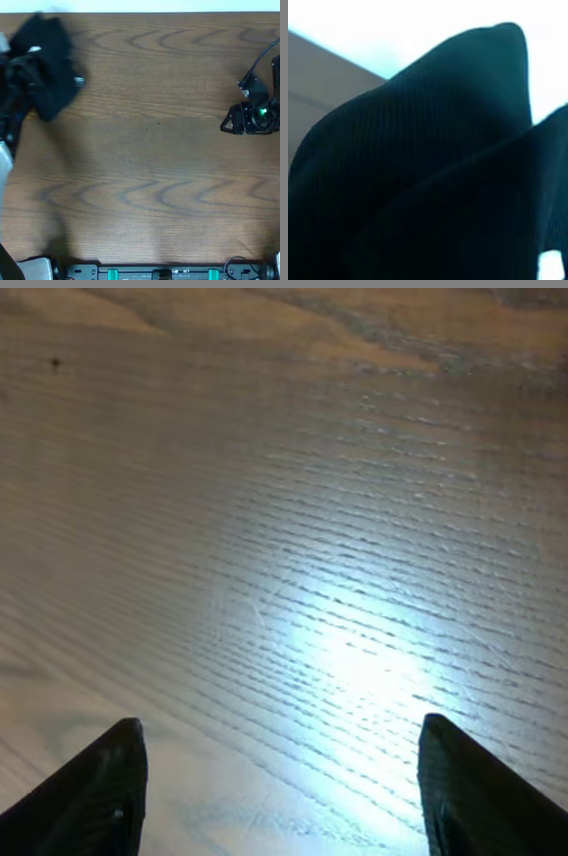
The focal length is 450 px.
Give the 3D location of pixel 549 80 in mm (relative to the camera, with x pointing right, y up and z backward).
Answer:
(114, 56, -412)

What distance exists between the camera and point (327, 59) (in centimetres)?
44.9

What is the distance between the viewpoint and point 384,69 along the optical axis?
0.46 m

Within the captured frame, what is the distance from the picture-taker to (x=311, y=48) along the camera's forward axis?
44.8 cm

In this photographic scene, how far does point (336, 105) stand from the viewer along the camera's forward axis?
0.42m

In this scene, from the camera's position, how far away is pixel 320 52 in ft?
1.48

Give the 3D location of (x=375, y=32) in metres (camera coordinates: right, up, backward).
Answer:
(-0.047, 0.100, -0.435)

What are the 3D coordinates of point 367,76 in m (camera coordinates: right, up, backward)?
(-0.058, 0.062, -0.459)

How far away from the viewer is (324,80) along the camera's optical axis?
0.43 m

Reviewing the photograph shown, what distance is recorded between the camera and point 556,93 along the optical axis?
0.42 meters

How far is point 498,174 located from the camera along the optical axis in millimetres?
87

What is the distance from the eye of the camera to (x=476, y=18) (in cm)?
39.3
